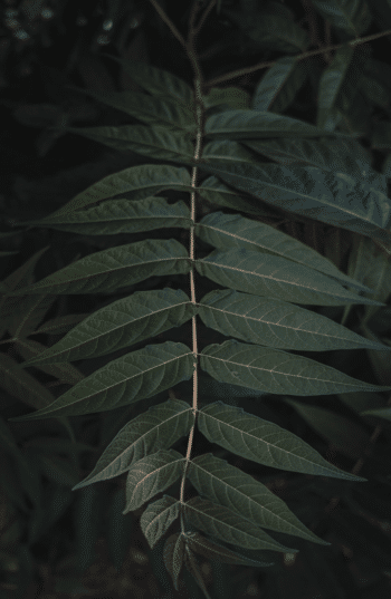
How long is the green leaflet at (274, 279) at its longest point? ~11.5 centimeters
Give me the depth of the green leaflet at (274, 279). ~29.6 centimeters
